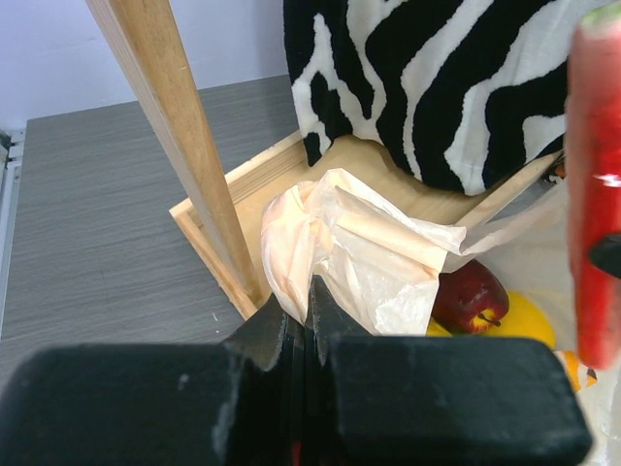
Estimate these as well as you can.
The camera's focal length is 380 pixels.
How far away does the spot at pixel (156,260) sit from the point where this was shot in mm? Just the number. 469
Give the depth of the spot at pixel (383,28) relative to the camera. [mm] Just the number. 364
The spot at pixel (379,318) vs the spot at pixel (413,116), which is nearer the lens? spot at pixel (379,318)
